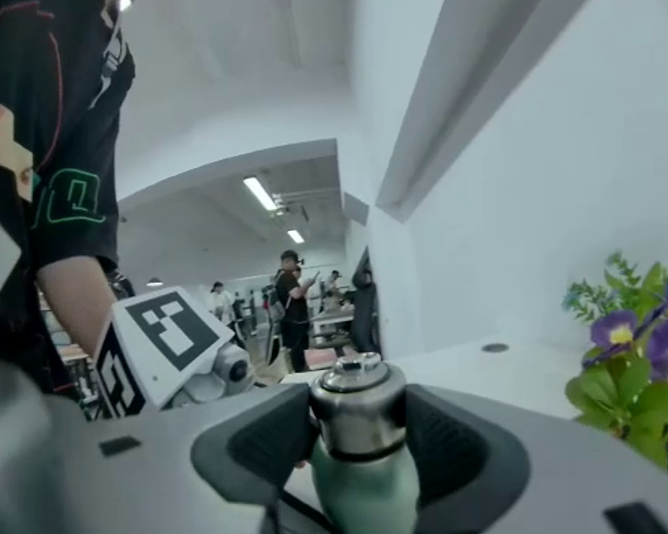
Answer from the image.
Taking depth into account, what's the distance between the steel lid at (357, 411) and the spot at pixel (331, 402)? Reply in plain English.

Around 1.4 cm.

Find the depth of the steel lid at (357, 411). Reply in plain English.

Approximately 8.9 cm.

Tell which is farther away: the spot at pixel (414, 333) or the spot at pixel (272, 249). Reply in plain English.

Probably the spot at pixel (272, 249).

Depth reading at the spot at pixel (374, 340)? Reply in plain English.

It's about 138.5 cm away.

